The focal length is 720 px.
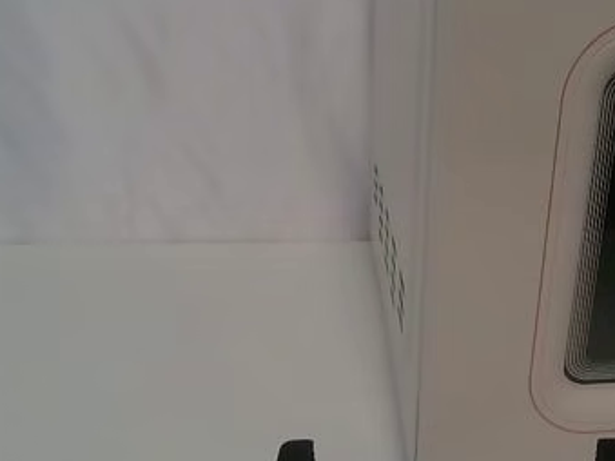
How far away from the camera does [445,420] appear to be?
0.905 ft

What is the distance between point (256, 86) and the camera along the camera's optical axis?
0.55m

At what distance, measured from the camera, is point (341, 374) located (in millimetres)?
427

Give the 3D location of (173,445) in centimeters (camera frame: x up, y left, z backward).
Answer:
(-10.8, 6.6, -37.7)

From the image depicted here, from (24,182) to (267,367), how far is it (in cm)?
26.9

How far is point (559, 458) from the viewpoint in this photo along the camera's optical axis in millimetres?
284

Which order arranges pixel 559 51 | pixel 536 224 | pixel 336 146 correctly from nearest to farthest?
pixel 559 51
pixel 536 224
pixel 336 146

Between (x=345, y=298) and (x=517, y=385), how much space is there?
24.7 centimetres

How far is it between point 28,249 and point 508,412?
1.426 feet

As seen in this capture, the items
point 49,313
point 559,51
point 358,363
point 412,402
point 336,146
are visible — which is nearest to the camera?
point 559,51

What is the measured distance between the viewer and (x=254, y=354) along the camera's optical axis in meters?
0.45

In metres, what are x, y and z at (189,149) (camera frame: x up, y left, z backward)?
(0.062, 0.088, -0.570)

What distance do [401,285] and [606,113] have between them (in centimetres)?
14.5

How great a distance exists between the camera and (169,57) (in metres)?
0.54

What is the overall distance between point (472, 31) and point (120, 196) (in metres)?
0.42

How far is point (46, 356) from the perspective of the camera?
449 millimetres

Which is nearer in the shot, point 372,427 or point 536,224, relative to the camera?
point 536,224

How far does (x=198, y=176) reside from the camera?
1.901 ft

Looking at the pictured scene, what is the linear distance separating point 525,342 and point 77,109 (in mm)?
409

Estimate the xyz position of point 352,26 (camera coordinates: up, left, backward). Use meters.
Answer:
(0.149, -0.033, -0.524)

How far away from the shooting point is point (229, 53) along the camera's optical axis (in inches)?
21.05

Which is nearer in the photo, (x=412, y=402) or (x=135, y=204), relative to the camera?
(x=412, y=402)

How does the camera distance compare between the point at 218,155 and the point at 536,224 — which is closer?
the point at 536,224
